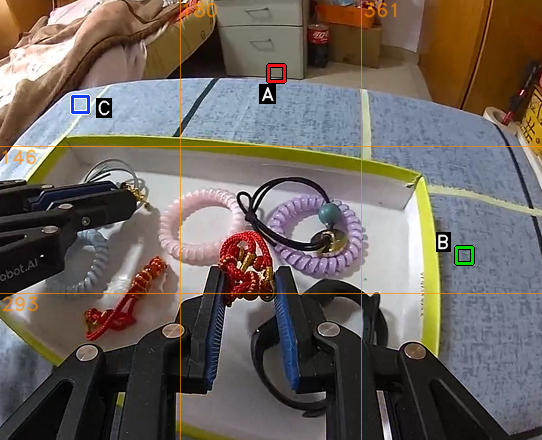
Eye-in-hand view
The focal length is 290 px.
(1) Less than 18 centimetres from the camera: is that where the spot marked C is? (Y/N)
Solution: N
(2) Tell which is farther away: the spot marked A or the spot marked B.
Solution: spot marked A
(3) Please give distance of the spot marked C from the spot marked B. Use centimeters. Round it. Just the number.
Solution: 43
